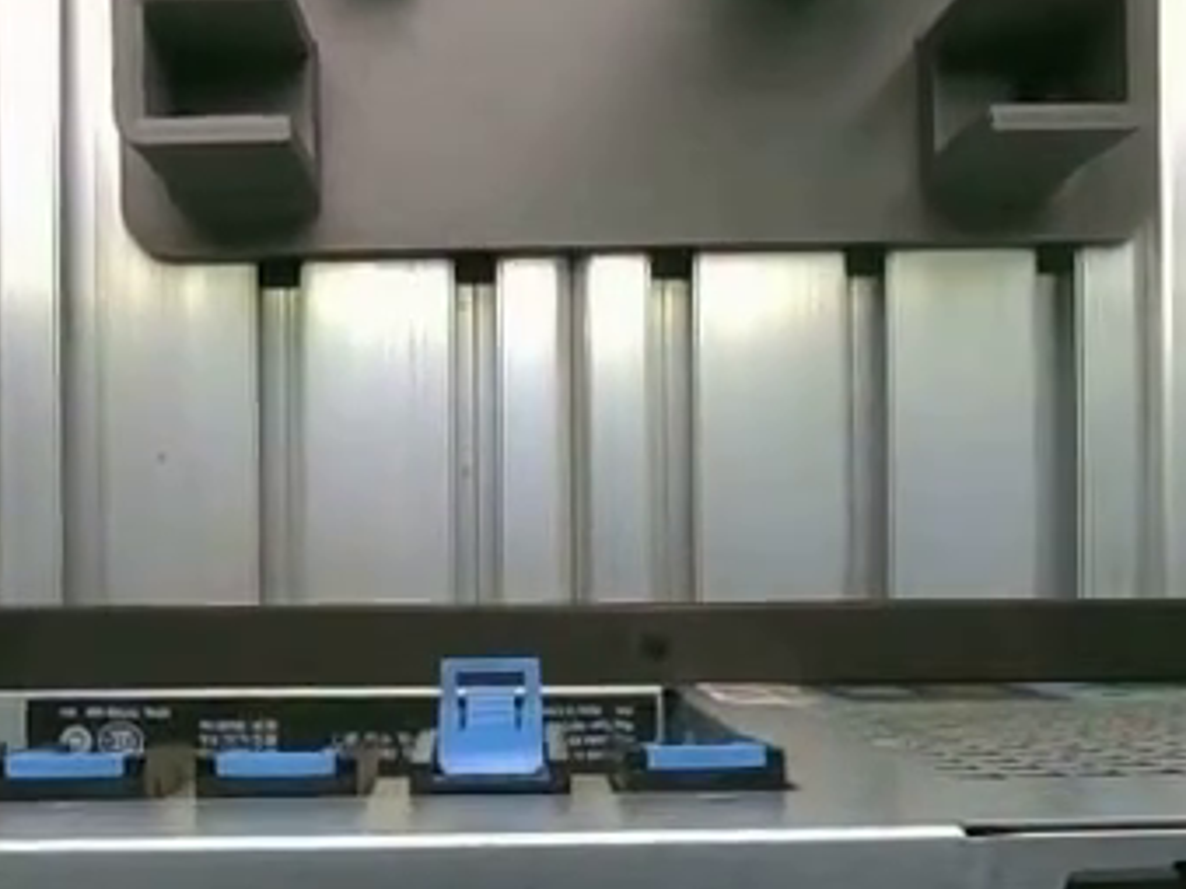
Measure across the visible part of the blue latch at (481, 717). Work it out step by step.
Real span ≈ 1.1 cm
Endpoints: (439, 717), (544, 717)
Span in pixels = 544 - 439 = 105 px
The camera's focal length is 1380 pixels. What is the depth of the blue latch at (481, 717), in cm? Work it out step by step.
Distance from the camera = focal length · real span / span in pixels = 1380 · 1.1 / 105 = 14.5 cm
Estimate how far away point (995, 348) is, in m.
0.28
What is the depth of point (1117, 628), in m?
0.27
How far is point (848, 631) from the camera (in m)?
0.27
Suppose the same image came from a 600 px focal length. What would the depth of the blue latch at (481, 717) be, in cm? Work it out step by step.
Distance from the camera = focal length · real span / span in pixels = 600 · 1.1 / 105 = 6.3 cm
